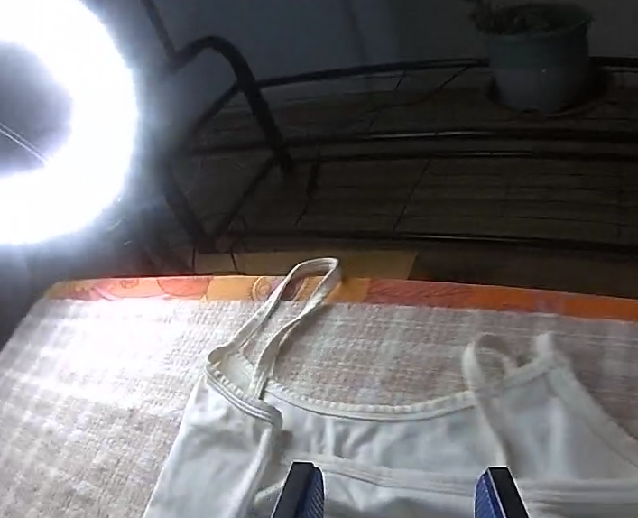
Compared with the point at (155, 420), is the point at (626, 303) closer to the camera?
yes
Measure how far the point at (180, 384) and the point at (626, 303) are from each other. Round it. Don't use digits.
thirty-one centimetres
Which one is more distant from the lens: the point at (424, 301) or the point at (245, 25)?
the point at (245, 25)
What distance is the point at (510, 313) from the camera at? Round it. Don't use digits.
thirty-three centimetres
I want to know how far the point at (214, 75) is from the camera. Round it. Don't use digits.
one hundred ten centimetres
Tell me the distance from the viewpoint to the point at (180, 384). Round it. Don't use digits.
thirty-nine centimetres
